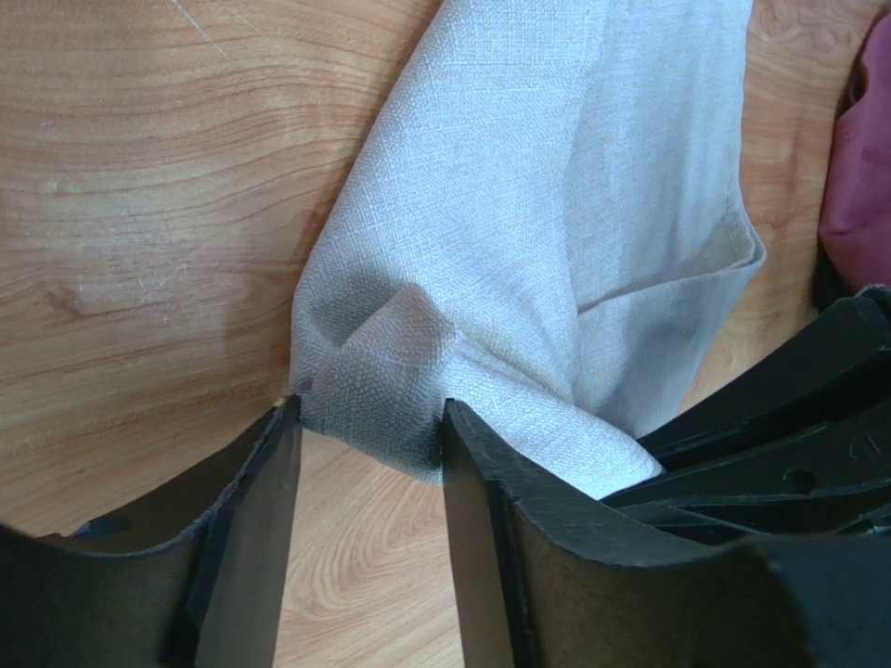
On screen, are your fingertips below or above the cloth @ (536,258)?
In the image, the fingertips are below the cloth @ (536,258).

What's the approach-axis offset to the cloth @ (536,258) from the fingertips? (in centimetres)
7.2 centimetres ahead.

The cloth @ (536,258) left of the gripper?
No.

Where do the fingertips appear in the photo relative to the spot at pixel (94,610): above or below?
In the photo, the fingertips are above the spot at pixel (94,610).

